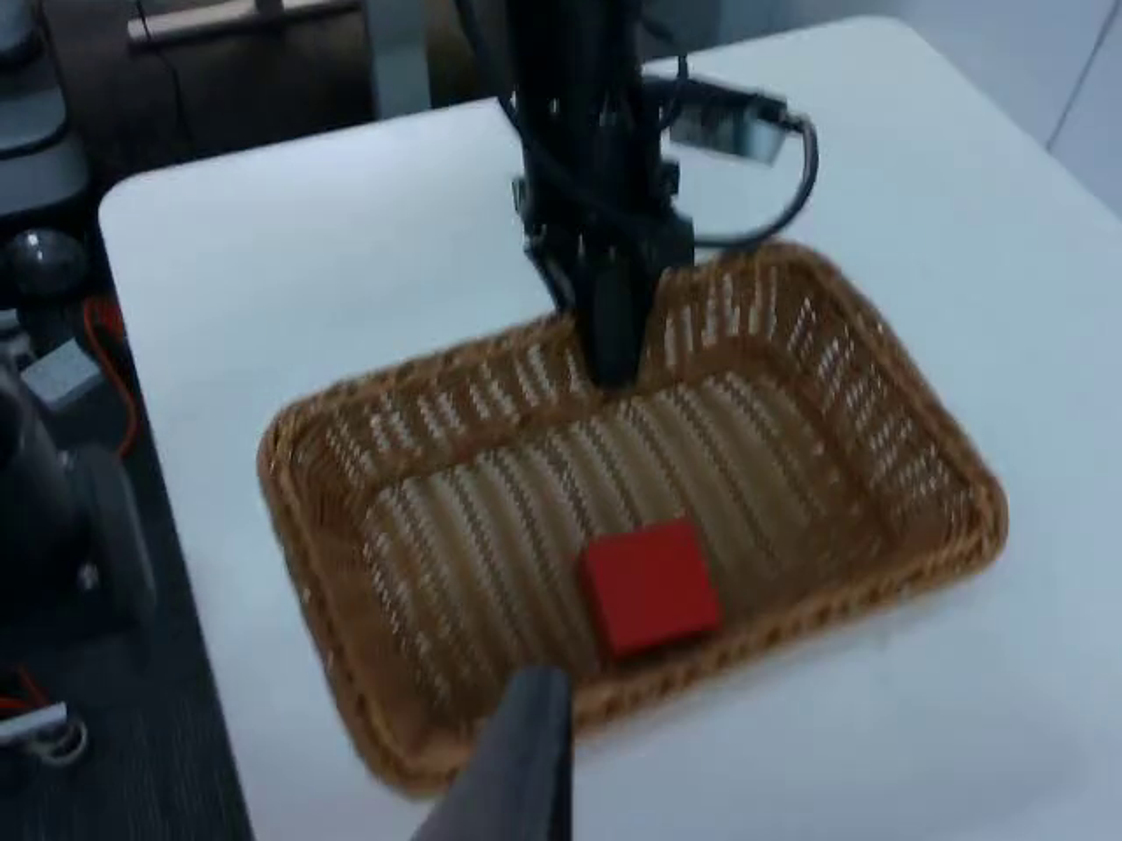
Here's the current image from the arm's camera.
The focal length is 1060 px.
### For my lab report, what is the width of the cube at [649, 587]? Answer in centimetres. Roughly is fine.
Close to 6 cm.

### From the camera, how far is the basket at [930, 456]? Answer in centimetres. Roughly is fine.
56 cm, roughly.

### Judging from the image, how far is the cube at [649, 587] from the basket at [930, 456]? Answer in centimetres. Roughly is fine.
Straight line: 17 cm.

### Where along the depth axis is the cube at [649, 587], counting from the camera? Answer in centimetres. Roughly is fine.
I'd say 53 cm.

